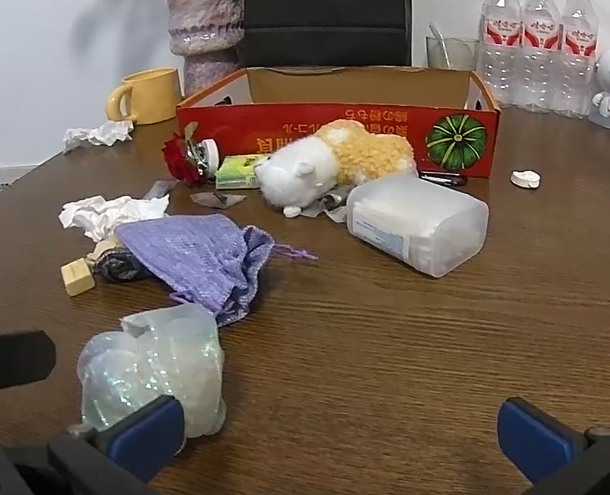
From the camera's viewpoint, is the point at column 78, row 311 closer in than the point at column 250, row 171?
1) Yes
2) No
1
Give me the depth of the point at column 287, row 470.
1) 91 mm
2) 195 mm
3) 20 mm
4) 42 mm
2
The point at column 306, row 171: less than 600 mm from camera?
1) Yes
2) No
1
